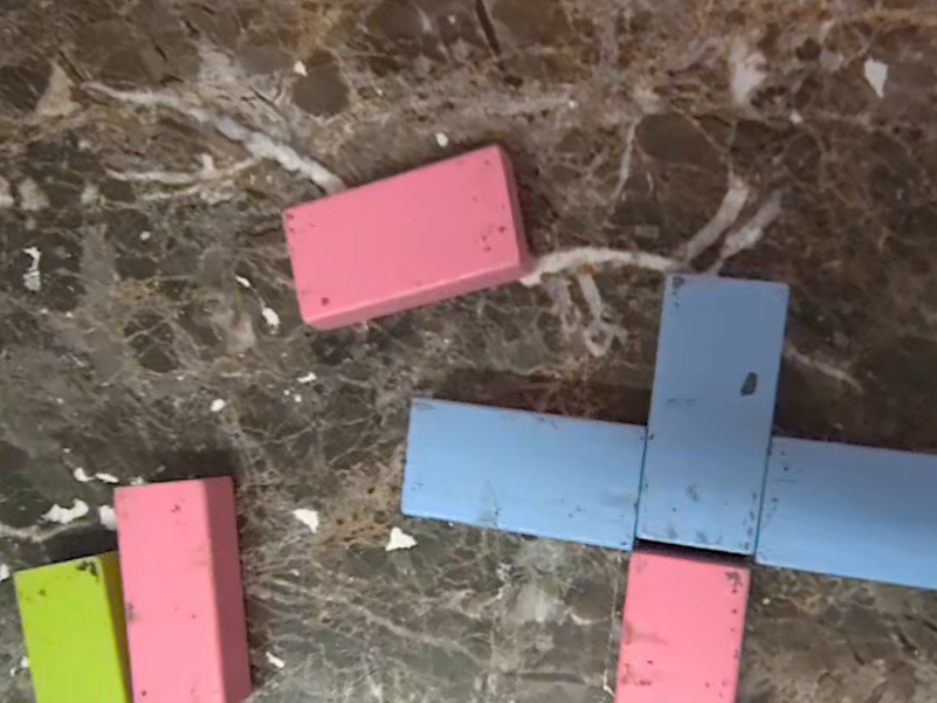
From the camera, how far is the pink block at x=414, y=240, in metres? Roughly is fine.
0.20
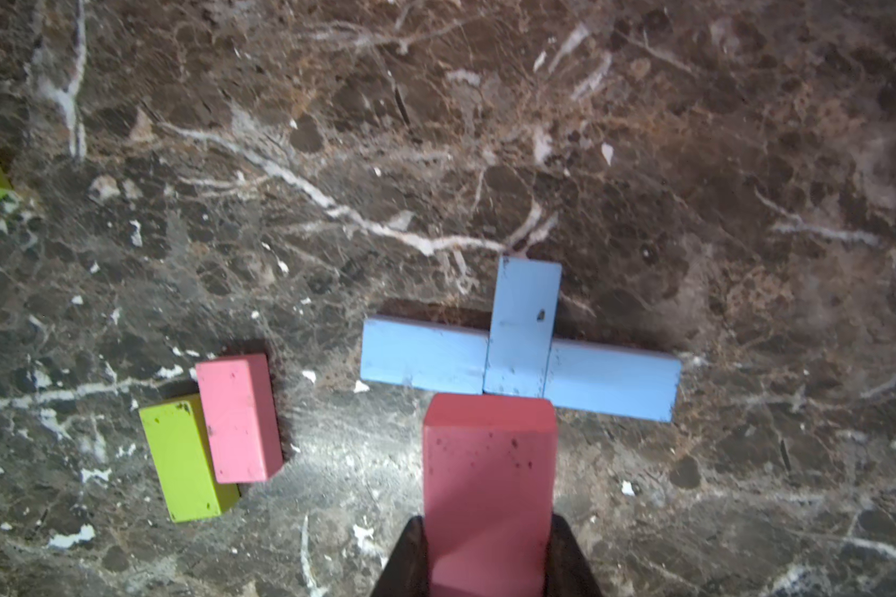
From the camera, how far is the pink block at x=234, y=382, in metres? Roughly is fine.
0.18
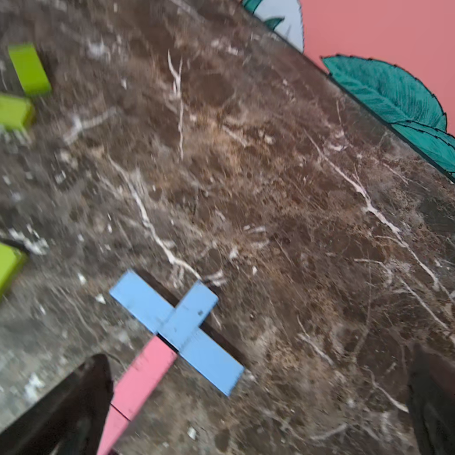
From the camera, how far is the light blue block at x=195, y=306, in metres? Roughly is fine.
0.30
